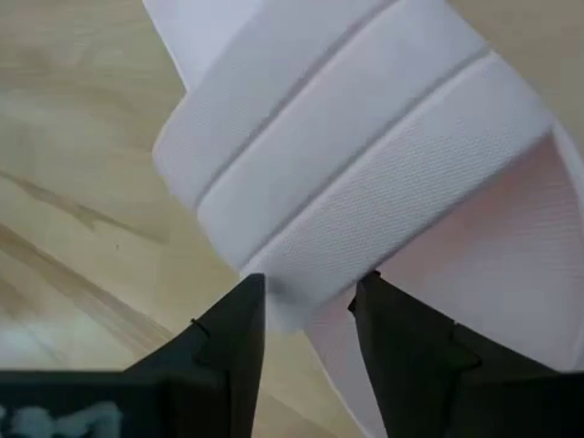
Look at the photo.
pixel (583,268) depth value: 0.115 meters.
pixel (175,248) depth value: 0.218 meters.
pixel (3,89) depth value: 0.353 meters.
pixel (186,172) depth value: 0.127 meters.
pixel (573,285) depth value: 0.116 meters.
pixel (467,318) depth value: 0.130 meters.
